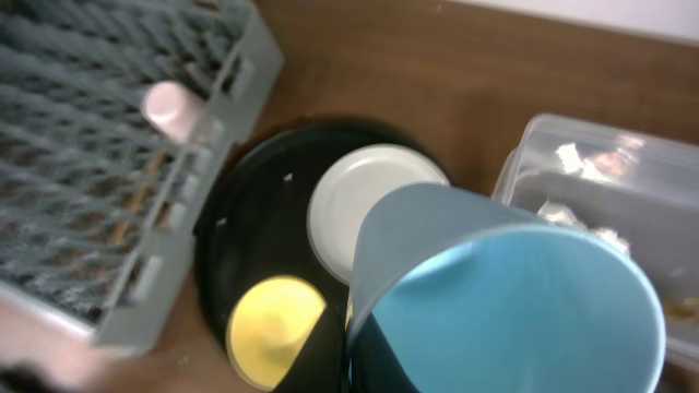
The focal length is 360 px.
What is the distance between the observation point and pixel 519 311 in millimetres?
120

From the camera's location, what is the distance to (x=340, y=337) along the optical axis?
0.076 metres

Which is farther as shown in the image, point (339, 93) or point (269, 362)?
point (339, 93)

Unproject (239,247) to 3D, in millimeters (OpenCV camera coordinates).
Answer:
(-147, 71, 488)

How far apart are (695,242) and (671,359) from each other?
0.138 metres

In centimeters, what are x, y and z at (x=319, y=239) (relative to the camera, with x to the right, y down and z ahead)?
(-3.5, 5.7, 46.0)

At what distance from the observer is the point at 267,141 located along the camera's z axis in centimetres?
50.9

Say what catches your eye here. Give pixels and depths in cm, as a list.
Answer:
- blue cup (502, 295): 12.6 cm
- tub (612, 187): 44.1 cm

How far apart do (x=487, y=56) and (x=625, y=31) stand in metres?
0.190

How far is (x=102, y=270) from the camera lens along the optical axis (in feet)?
1.610

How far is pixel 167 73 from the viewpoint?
567mm

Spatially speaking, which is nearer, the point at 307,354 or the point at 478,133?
the point at 307,354

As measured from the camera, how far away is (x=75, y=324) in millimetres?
451

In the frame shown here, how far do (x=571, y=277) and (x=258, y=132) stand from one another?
49.3 cm

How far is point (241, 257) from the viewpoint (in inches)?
19.06

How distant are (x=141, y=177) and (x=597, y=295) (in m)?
0.562

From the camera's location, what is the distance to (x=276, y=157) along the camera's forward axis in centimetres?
51.7

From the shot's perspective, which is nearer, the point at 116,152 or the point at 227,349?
the point at 227,349
